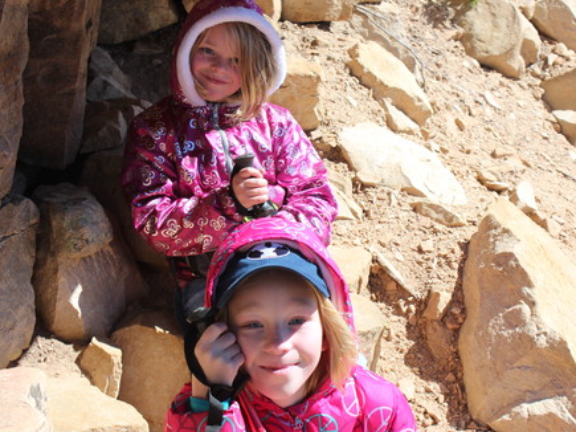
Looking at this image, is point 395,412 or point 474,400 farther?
point 474,400

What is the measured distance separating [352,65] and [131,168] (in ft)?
7.49

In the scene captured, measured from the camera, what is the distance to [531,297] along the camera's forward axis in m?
3.84

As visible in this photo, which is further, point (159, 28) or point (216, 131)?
point (159, 28)

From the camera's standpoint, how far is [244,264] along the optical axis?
2.32 m

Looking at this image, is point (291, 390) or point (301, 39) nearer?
point (291, 390)

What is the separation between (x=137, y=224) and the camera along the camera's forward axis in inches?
128

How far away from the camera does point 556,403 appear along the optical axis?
3.68 meters

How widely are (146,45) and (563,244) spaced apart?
263cm

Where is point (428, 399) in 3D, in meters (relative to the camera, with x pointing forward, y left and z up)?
(3.91, -0.64, -0.84)

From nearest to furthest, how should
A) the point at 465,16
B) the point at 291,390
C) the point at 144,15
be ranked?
the point at 291,390
the point at 144,15
the point at 465,16

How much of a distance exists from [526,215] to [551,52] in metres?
3.11

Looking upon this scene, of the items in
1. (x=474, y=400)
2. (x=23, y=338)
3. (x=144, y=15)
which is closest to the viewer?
(x=23, y=338)

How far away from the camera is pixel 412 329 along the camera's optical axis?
4.14 m

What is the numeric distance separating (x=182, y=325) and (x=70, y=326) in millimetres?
424

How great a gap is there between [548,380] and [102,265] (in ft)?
6.47

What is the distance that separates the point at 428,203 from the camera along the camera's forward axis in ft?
15.0

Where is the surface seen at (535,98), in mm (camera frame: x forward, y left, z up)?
(6795, -1975, 935)

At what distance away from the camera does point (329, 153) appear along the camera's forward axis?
4726mm

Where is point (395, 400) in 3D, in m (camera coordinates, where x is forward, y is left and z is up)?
(2.55, -0.32, -0.55)

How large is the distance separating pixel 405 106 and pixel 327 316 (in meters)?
3.24

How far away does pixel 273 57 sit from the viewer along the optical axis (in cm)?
355

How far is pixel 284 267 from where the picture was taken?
7.50 ft
